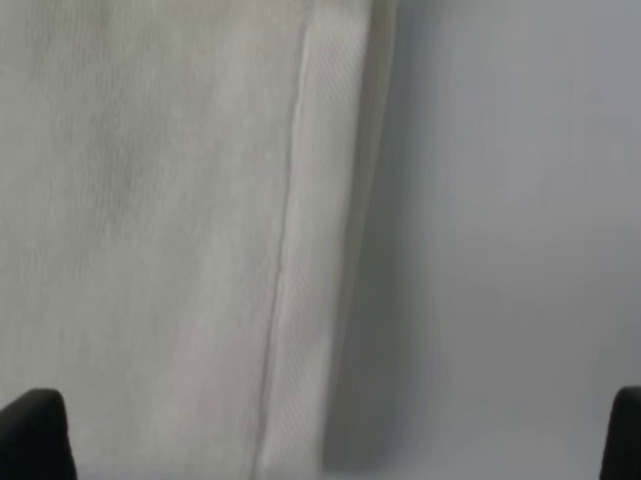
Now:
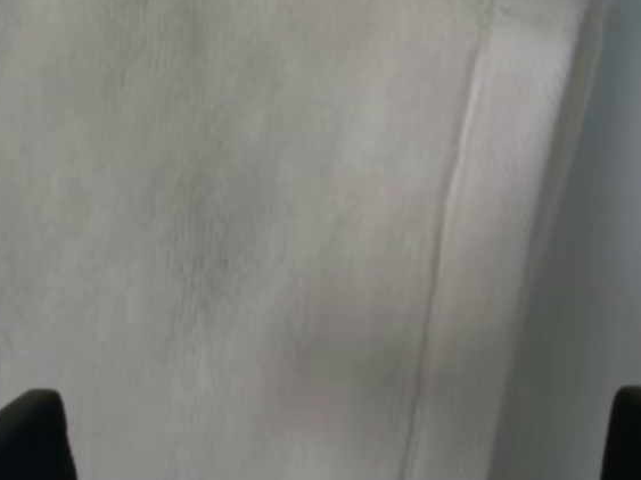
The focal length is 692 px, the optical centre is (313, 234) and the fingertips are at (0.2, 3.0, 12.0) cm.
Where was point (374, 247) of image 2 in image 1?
[243, 162]
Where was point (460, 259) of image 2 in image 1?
[305, 167]
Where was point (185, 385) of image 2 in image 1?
[96, 280]
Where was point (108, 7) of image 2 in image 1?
out of view
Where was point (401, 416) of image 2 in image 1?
[267, 289]
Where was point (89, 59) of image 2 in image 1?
[23, 29]
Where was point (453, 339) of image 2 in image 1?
[304, 226]
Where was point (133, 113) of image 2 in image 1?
[56, 67]
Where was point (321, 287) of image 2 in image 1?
[205, 197]
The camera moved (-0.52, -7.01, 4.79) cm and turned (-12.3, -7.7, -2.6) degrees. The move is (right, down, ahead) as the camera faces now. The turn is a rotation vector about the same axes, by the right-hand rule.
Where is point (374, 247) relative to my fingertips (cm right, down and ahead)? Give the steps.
Same point in image 1: (243, 162)
Lens distortion: small
With the camera's turn undone = (243, 162) rotated by (12.3, 7.7, 2.6) degrees = (342, 5)
Parallax in y = 5 − 247 = -242 px
Pixels from centre = 5 − 234 = -229 px
Depth = (focal length × move down − pixels from centre × move ahead) ÷ parallax = (692 × (-7.01) − (-229) × 4.79) ÷ (-242) = (-4850.92 − (-1096.91)) ÷ (-242) = -3754.01 ÷ (-242) = 15.5 cm
Right of the camera = (x − centre x) × depth ÷ focal length = (374 − 313) × 15.5 ÷ 692 = 1.4 cm
Down from the camera = (y − centre y) × depth ÷ focal length = (247 − 234) × 15.5 ÷ 692 = 0.3 cm
From the fingertips = (right, down, depth) − fingertips = (1.4, 0.3, 15.5) − (0.2, 3.0, 12.0) = (1.2, -2.7, 3.5) cm
Would the fingertips close on that exact spot? no
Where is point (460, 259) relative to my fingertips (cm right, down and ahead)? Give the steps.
Same point in image 1: (305, 167)
Lens distortion: small
With the camera's turn undone = (305, 167) rotated by (12.3, 7.7, 2.6) degrees = (407, 12)
Parallax in y = 12 − 259 = -247 px
Pixels from centre = 12 − 234 = -222 px
Depth = (focal length × move down − pixels from centre × move ahead) ÷ parallax = (692 × (-7.01) − (-222) × 4.79) ÷ (-247) = (-4850.92 − (-1063.38)) ÷ (-247) = -3787.54 ÷ (-247) = 15.3 cm
Right of the camera = (x − centre x) × depth ÷ focal length = (460 − 313) × 15.3 ÷ 692 = 3.3 cm
Down from the camera = (y − centre y) × depth ÷ focal length = (259 − 234) × 15.3 ÷ 692 = 0.6 cm
From the fingertips = (right, down, depth) − fingertips = (3.3, 0.6, 15.3) − (0.2, 3.0, 12.0) = (3.1, -2.4, 3.3) cm
Would the fingertips close on that exact spot? no
